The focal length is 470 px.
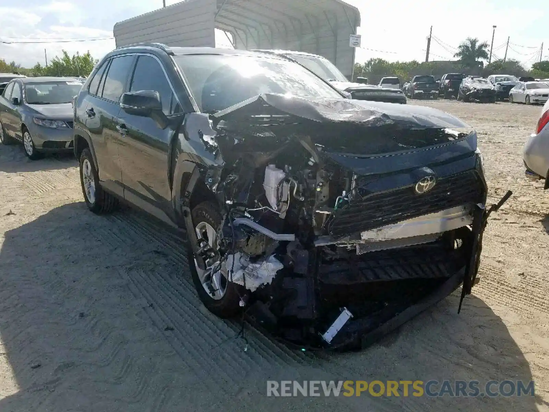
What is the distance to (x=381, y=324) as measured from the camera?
2904mm

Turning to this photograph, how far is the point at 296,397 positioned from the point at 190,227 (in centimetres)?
151

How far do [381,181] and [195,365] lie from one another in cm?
163

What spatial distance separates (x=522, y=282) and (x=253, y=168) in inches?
102

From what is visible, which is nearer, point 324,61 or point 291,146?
point 291,146

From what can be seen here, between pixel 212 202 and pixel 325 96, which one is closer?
pixel 212 202

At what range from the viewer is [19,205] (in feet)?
21.7

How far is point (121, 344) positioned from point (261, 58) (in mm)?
2989

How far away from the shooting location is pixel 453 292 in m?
3.73

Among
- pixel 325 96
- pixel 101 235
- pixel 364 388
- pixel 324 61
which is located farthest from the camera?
pixel 324 61

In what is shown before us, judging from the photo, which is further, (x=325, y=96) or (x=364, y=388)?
(x=325, y=96)

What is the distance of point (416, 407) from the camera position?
2582 mm

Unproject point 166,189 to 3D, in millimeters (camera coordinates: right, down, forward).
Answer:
(-897, -142, 3906)

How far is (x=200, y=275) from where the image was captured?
361cm

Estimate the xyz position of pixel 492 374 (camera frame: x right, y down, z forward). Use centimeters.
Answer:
(131, 101, 283)

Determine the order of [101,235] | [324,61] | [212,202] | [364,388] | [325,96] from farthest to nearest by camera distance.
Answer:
[324,61] → [101,235] → [325,96] → [212,202] → [364,388]

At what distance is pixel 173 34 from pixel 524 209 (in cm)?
1248

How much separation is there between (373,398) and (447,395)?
422 mm

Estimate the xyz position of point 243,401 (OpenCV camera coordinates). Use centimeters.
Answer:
(-18, 111, 265)

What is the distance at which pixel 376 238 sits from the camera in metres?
2.81

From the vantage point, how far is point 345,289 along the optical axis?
10.2 ft

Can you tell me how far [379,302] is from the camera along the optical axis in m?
3.15

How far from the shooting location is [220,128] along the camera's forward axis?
303 cm
